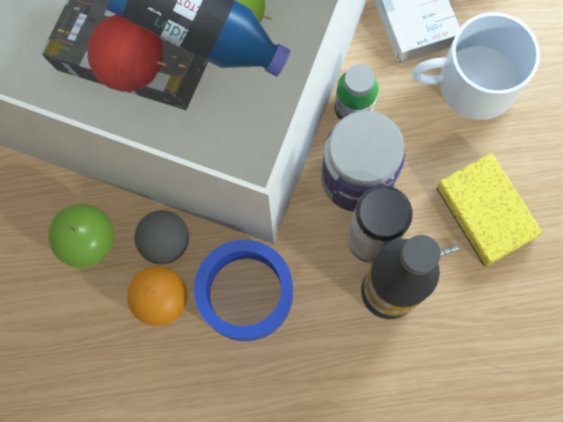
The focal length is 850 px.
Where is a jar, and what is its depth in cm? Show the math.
Position in the image: (361, 157)
Edges: (338, 123), (377, 185)
Span in the image = √((377 - 338)² + (185 - 123)²) = 73 px
Actual span ≈ 7.2 cm
Depth = focal length × actual span / span in the image = 850 × 7.2 / 73 = 83.8 cm
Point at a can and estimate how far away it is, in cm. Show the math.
Position in the image: (378, 221)
Edges: (354, 212), (402, 236)
Span in the image = √((402 - 354)² + (236 - 212)²) = 54 px
Actual span ≈ 4.9 cm
Depth = focal length × actual span / span in the image = 850 × 4.9 / 54 = 77.1 cm
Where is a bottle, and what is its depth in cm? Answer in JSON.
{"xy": [208, 31], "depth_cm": 79.2}
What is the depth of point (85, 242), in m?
0.85
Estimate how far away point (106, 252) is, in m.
0.88
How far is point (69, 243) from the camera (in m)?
0.85
